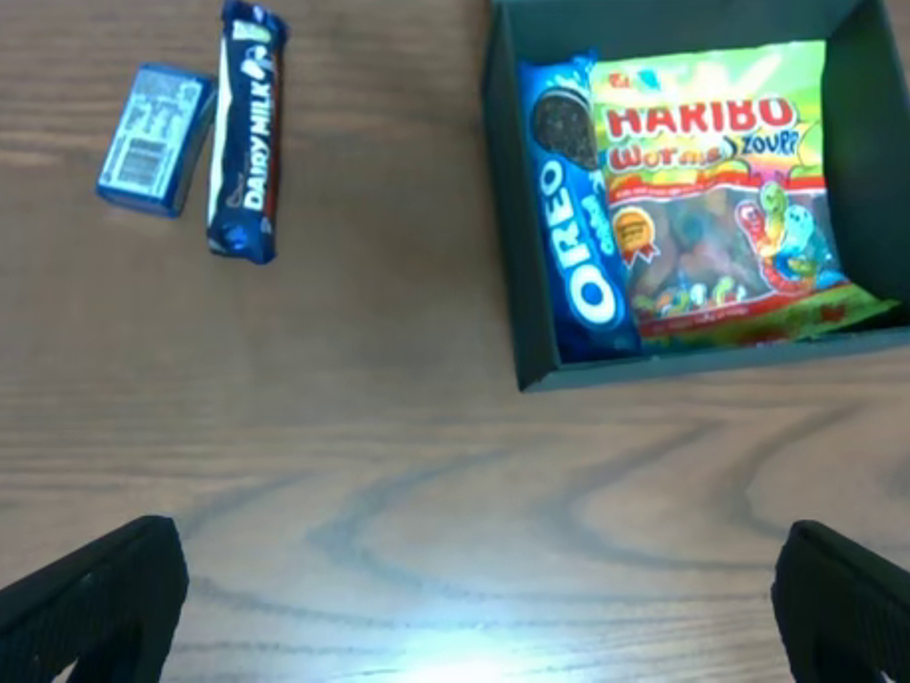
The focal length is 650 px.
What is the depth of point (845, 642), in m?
0.078
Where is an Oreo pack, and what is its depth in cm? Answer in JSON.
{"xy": [574, 226], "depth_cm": 32.1}
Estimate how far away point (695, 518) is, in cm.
34.0
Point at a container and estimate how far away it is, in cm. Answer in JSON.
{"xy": [903, 166], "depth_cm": 31.8}
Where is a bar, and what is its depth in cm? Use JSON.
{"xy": [247, 136], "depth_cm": 33.8}
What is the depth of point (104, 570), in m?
0.077
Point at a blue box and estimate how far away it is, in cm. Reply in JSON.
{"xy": [158, 140], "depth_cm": 33.7}
